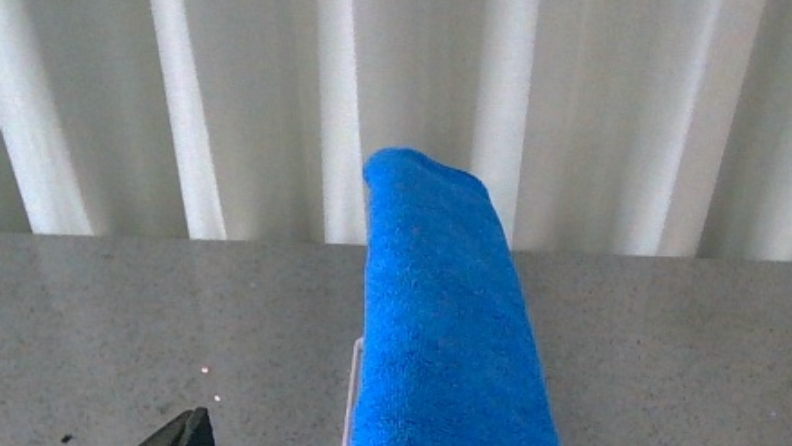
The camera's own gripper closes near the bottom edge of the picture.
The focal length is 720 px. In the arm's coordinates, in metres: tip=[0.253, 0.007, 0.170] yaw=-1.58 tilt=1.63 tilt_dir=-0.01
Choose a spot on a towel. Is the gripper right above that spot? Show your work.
Towel: at (460, 387)
Spot straight below the gripper: below the picture
Error right in the picture: about 0.009 m
Error up in the picture: about 0.207 m
Picture right, in the arm's axes = (cos(yaw), sin(yaw)) = (cos(-1.58), sin(-1.58)) = (-0.009, -1.000)
Picture up, in the arm's axes = (-sin(yaw), cos(yaw)) = (1.000, -0.009)
Move = error right * picture right + error up * picture up = 0.009 * (-0.009, -1.000) + 0.207 * (1.000, -0.009) = (0.207, -0.011) m
Target = tip + move = (0.253, 0.007) + (0.207, -0.011) = (0.460, -0.004) m
Distance to move = sqrt(0.207^2 + (-0.011)^2) = 0.207 m
Lined up (within 0.02 m)? 0.207 >= 0.02, so no
